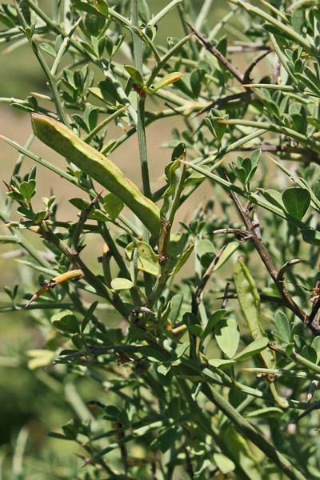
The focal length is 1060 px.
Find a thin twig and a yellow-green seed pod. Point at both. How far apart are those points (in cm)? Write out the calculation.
Thin twig: at (268, 262), depth ~ 27.0 cm
Yellow-green seed pod: at (97, 168), depth ~ 24.6 cm
Difference across the image ~ 4.8 cm
Depth difference = 27.0 - 24.6 = 2.4 cm
Total distance = sqrt(difference across the image**2 + depth difference**2) = sqrt(4.8**2 + 2.4**2) = 5.4 cm
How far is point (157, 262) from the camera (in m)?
0.260
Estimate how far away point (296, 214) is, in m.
0.260
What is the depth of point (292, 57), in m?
0.260
